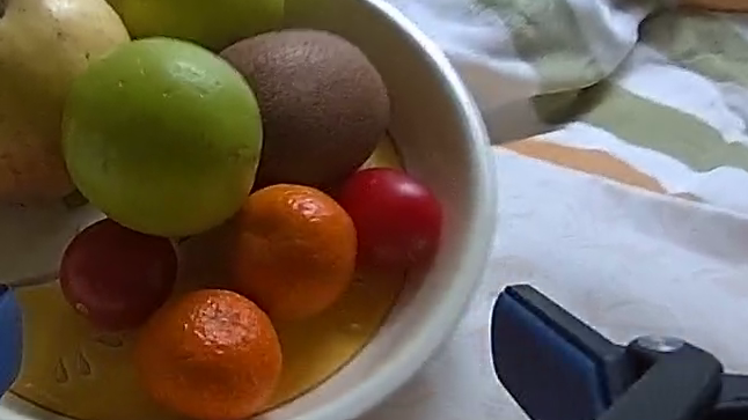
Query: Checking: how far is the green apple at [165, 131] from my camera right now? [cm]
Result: 20.9
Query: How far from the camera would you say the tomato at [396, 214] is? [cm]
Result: 24.1
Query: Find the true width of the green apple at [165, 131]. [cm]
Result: 5.0
